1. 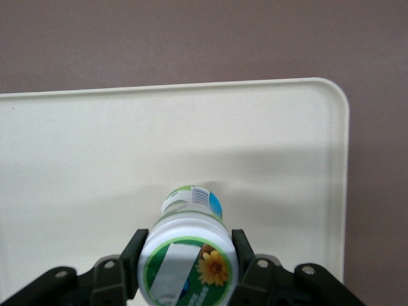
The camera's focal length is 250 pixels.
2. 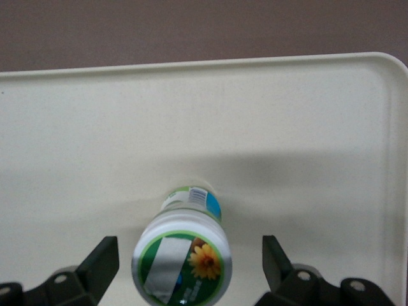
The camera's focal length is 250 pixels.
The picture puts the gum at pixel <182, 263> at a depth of 5.1 in.
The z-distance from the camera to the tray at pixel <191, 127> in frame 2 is 8.1 in.
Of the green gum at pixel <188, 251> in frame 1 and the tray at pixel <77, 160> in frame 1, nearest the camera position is the green gum.
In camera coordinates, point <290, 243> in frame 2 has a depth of 8.5 in.
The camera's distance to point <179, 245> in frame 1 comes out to 4.9 in.
